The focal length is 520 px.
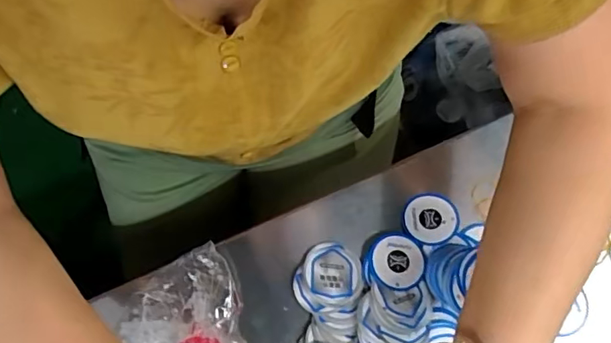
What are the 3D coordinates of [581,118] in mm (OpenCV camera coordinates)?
(166, -32, 314)

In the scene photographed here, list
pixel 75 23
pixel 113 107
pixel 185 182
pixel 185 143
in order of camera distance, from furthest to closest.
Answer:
pixel 185 182 > pixel 185 143 > pixel 113 107 > pixel 75 23

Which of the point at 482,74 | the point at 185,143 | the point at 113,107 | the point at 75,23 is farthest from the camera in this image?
the point at 482,74

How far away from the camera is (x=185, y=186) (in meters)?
0.635

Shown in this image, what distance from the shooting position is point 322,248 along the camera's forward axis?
1.519ft

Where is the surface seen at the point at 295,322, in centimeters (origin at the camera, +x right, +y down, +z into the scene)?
(-1.0, 15.4, 53.6)

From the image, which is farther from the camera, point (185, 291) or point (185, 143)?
point (185, 291)

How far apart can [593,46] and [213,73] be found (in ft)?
0.802

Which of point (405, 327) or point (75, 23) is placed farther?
point (405, 327)

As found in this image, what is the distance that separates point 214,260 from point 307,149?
0.734ft

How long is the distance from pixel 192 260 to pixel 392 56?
0.762 feet

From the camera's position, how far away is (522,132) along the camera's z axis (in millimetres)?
346

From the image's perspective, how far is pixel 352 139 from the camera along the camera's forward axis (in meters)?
0.606

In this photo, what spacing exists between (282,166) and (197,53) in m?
0.288

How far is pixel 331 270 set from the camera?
0.454m

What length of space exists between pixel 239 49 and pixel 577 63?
21.6 centimetres

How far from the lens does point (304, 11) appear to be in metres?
0.313

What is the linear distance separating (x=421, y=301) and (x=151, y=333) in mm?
227

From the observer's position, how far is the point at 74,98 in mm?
332

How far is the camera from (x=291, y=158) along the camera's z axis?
626mm

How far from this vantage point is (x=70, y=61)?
0.309 meters

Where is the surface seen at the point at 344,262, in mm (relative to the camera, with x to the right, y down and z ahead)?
(34, 80, 459)
